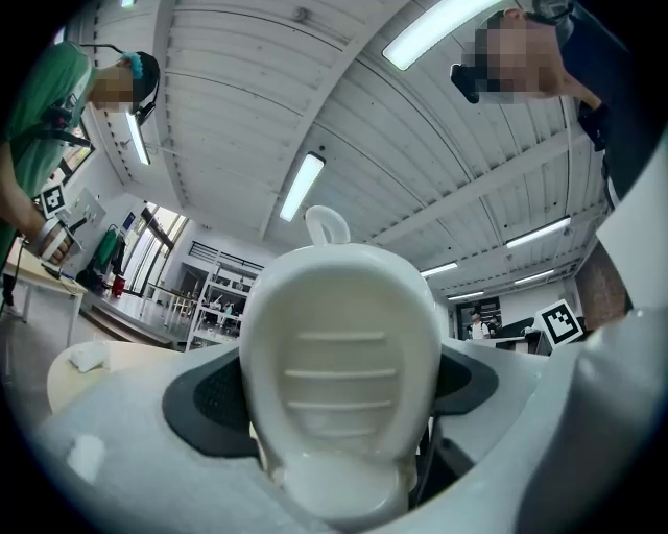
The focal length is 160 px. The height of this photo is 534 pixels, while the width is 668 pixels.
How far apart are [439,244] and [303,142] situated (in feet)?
9.27

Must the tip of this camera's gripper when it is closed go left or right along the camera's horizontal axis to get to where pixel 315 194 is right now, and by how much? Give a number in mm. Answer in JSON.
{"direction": "left", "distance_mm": 294}

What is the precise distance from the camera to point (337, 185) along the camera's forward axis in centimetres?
194.7

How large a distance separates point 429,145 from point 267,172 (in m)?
1.96

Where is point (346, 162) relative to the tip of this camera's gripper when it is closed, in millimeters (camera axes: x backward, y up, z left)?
(-1515, 1199, -111)

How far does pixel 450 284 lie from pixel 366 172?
4.44 m

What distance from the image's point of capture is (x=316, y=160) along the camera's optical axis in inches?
50.83

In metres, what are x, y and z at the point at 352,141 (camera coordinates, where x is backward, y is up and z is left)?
(-1.390, 1.251, -0.173)

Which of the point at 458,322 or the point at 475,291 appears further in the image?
the point at 458,322

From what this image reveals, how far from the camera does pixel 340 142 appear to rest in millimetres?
1415

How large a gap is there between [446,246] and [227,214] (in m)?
4.39

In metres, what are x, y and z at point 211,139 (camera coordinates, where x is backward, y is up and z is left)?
(-1.338, 1.528, 1.547)

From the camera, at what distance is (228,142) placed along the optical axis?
1.41 m

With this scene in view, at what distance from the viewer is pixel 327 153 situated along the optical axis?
1.56 meters

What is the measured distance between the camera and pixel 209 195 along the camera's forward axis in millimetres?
2254

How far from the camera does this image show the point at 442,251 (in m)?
2.86

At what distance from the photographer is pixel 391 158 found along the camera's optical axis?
4.868ft

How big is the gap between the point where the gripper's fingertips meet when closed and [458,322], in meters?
6.80

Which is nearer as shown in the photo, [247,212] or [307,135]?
[307,135]

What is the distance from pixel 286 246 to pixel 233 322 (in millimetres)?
3795

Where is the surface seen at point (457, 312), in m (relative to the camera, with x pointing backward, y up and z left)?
(-4.840, -1.907, -4.556)

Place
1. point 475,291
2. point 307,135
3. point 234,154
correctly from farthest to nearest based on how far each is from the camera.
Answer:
point 475,291
point 234,154
point 307,135

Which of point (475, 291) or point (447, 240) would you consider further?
point (475, 291)

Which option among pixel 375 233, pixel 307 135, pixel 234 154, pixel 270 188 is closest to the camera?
pixel 307 135

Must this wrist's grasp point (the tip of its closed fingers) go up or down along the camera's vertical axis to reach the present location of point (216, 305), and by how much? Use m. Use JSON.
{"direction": "down", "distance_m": 0.659}

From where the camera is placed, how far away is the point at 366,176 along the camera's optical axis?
1.76 metres

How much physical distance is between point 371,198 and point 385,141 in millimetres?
821
